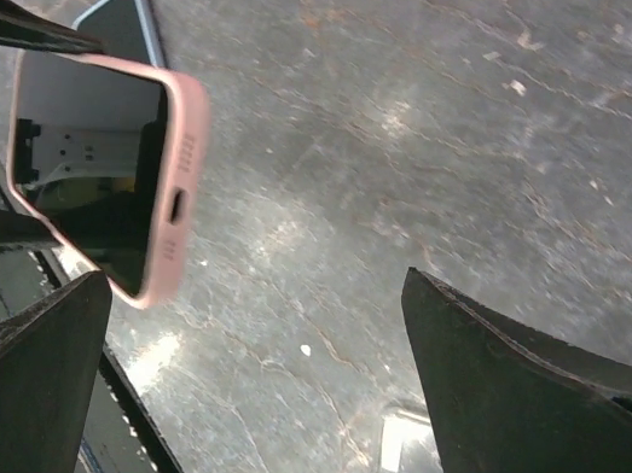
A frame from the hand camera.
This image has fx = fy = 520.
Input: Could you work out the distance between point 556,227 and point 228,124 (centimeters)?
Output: 21.8 cm
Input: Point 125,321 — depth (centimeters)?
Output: 41.5 cm
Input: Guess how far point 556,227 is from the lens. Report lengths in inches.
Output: 11.4 in
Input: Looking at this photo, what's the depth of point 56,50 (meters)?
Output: 0.169 m
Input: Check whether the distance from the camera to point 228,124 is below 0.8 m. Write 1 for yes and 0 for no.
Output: 1
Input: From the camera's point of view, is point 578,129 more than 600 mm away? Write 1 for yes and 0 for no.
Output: 0
